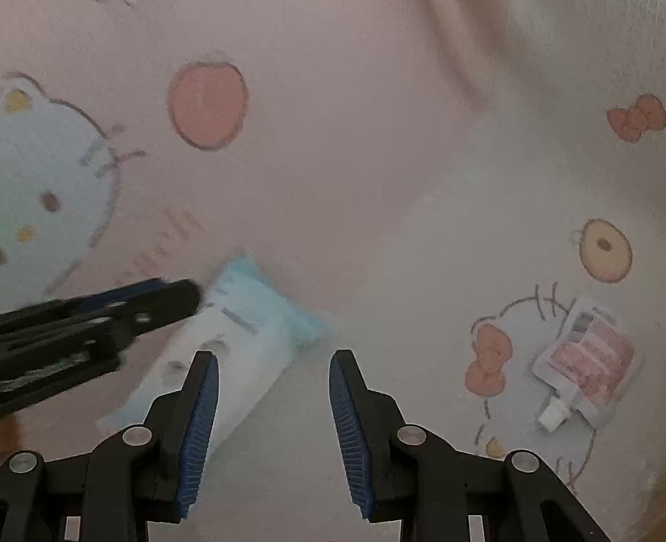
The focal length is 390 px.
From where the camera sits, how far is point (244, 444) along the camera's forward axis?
0.254 m

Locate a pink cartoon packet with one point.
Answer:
(598, 361)

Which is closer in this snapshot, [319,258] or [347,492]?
[347,492]

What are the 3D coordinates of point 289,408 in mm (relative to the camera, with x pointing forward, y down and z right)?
(265, 98, -29)

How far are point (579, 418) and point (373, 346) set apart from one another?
0.529 feet

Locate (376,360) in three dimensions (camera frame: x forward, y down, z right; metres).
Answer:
(0.273, 0.063, 0.032)

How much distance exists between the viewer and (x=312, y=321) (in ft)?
0.990

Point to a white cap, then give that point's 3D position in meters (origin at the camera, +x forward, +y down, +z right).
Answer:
(554, 414), at (0.219, 0.094, 0.152)

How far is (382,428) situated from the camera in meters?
0.086

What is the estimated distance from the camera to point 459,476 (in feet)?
0.225

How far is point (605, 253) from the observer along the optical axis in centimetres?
27.1

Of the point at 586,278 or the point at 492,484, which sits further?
the point at 586,278

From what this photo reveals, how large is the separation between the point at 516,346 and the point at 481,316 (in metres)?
0.035

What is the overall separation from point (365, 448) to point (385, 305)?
0.219 metres

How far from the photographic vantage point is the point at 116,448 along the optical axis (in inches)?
2.76

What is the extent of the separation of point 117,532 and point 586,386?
0.912ft

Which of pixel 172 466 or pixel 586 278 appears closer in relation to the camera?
pixel 172 466

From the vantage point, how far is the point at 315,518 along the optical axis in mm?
216

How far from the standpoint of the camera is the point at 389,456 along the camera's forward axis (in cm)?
7.8
